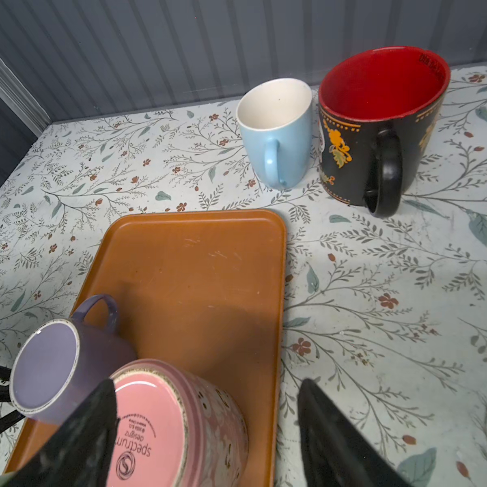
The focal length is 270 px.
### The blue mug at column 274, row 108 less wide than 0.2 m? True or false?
true

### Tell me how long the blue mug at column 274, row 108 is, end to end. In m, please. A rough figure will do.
0.13 m

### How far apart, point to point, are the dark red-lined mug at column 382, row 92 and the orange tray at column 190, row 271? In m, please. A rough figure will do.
0.29 m

